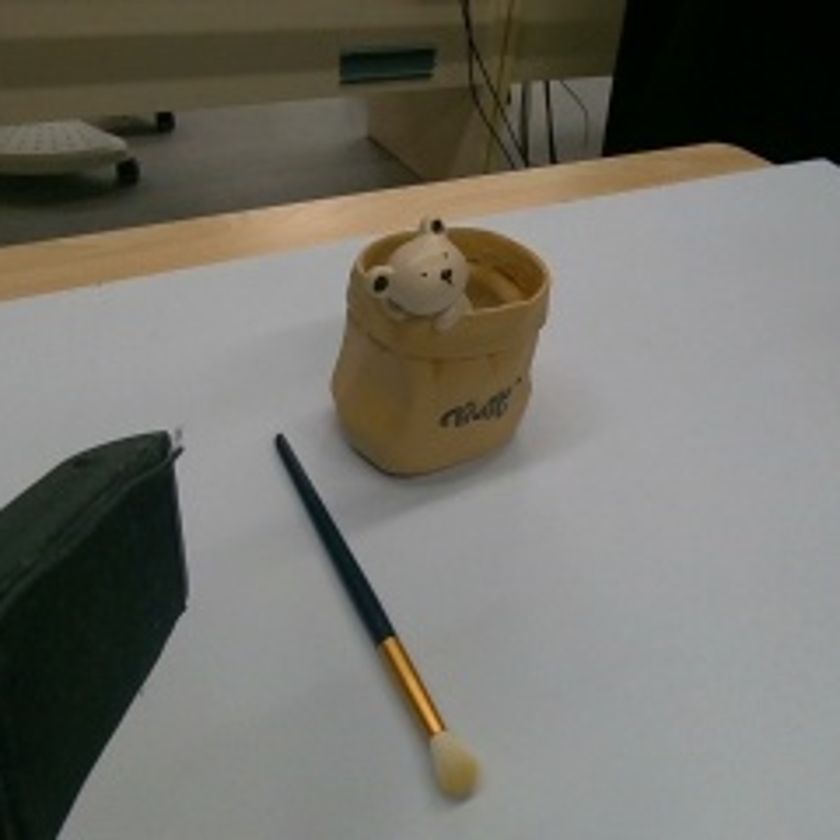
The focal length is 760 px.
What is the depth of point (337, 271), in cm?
43.2
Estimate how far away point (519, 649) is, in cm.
25.6
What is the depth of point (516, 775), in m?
0.22
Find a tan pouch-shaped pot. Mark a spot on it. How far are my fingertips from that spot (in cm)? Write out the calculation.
Where the fingertips would meet: at (506, 470), depth ≈ 11.4 cm
Tan pouch-shaped pot: at (432, 386), depth ≈ 28.2 cm
Forward = object depth − fingertip depth = 28.2 − 11.4 = 16.8 cm
Right of the fingertips ≈ -1.3 cm
Down from the fingertips ≈ -2.0 cm
Total distance = √(forward² + right² + down²) = √(16.8² + (-1.3)² + (-2.0)²) = 17.0 cm
